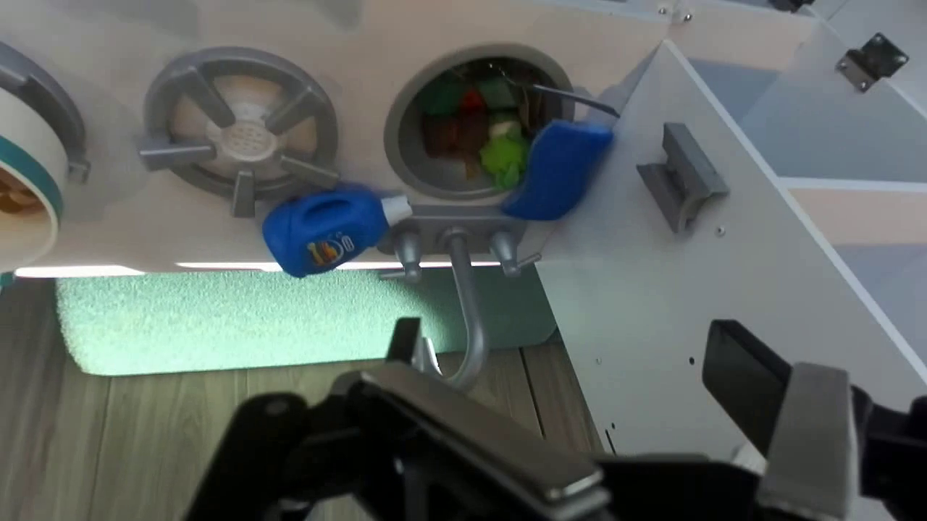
- If the photo is flipped horizontally, on which side of the curved faucet would the blue bottle at (x=326, y=228) appear: left or right?
A) right
B) left
- A
- With x increasing toward the image's left edge, which of the blue bottle at (x=326, y=228) or the curved faucet has the smaller x?
A) the blue bottle
B) the curved faucet
- B
